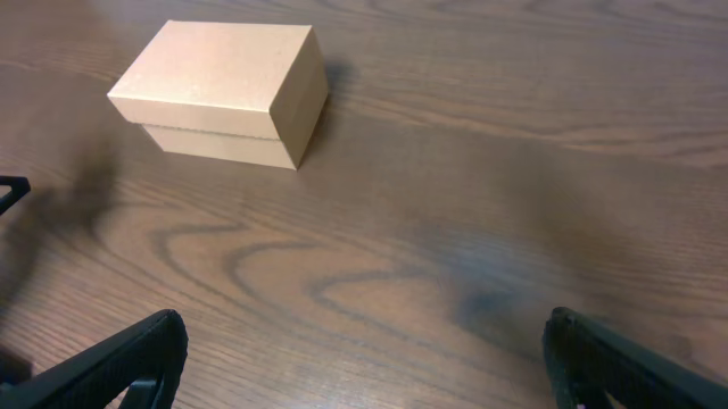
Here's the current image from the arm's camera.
Q: What depth does the camera see the box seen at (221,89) at in cm? Format: JSON
A: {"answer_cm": 37.0}
Q: does the gripper need to shift right to line up with the box
Format: JSON
A: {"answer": false}
Q: How big a vertical shift, in the tool frame, aims the gripper at the box in cm? Format: JSON Use signs: + is down.
A: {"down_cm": -2.2}
